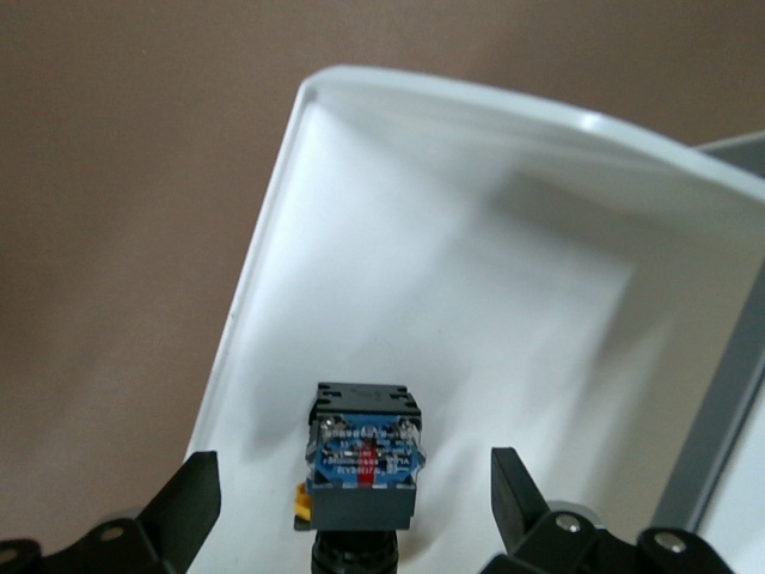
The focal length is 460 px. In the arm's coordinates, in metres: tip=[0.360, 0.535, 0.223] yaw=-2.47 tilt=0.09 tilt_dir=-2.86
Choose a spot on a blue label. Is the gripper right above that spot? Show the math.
Blue label: at (365, 460)
Spot straight below the gripper: (354, 457)
Offset right in the image ≈ 0.002 m
Offset up in the image ≈ 0.010 m
Image right, in the arm's axes = (cos(yaw), sin(yaw)) = (cos(-2.47), sin(-2.47)) = (-0.783, -0.622)
Image up, in the arm's axes = (-sin(yaw), cos(yaw)) = (0.622, -0.783)
Move = offset right * image right + offset up * image up = 0.002 * (-0.783, -0.622) + 0.010 * (0.622, -0.783) = (0.005, -0.009) m
New position = tip + move = (0.360, 0.535) + (0.005, -0.009) = (0.365, 0.526) m
Distance to move = sqrt(0.005^2 + (-0.009)^2) = 0.010 m
Lined up (within 0.02 m)? 0.010 < 0.02, so yes
